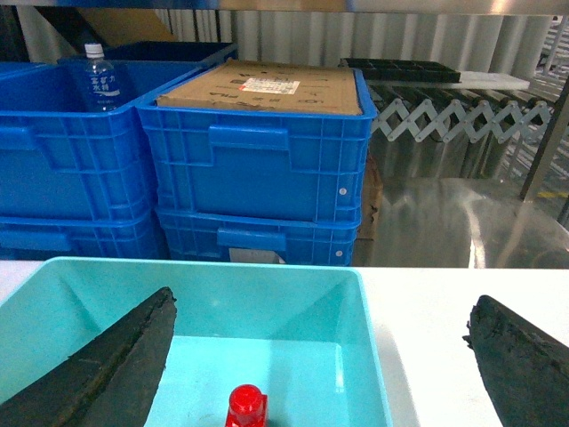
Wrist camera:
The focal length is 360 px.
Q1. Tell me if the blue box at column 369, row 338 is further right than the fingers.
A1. Yes

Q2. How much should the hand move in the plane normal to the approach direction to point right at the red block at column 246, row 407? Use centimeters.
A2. left 4.4, then down 19.1

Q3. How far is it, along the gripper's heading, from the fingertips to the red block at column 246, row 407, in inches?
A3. 3.4

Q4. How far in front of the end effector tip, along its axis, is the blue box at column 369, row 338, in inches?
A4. 4.7

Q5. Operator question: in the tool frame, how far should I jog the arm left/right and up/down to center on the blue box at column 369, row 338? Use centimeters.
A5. right 5.2, then down 15.0

